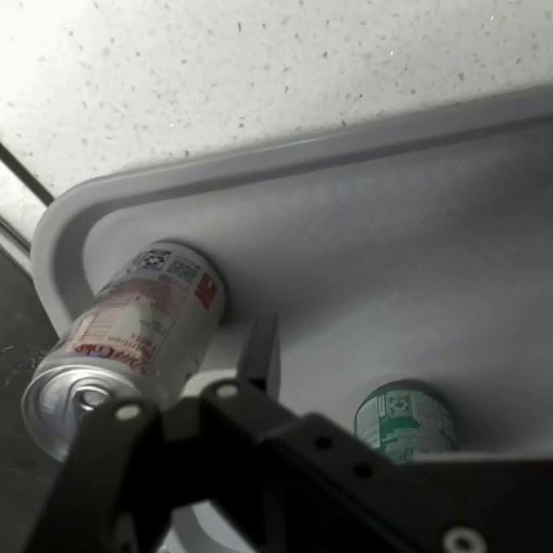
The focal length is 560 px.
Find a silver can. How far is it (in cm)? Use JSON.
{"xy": [136, 322], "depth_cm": 22.2}
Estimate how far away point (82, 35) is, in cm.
25.3
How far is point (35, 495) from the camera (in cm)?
58.7
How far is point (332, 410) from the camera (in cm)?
33.8
